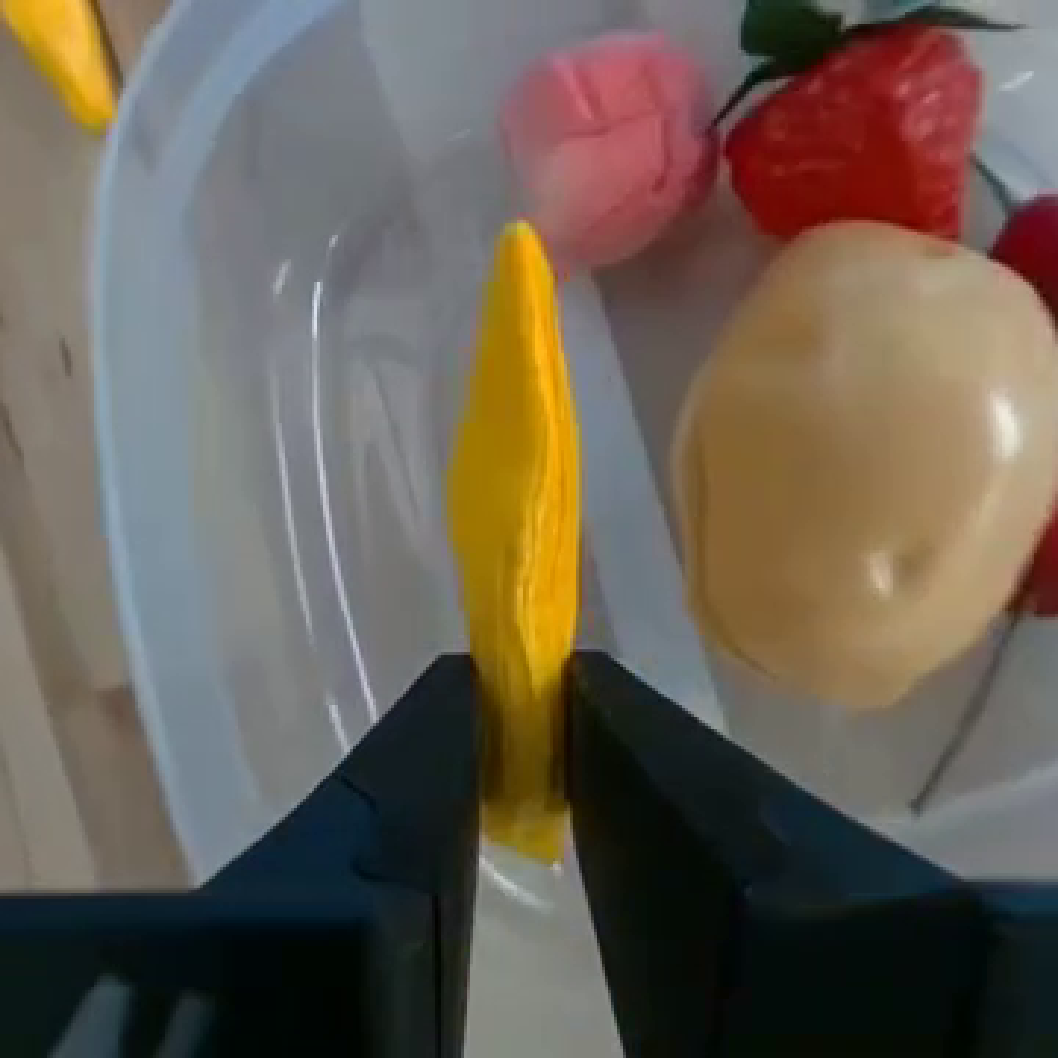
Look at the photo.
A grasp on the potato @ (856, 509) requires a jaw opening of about 43 mm.
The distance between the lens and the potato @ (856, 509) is 104 mm.
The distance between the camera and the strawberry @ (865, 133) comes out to 116 mm.
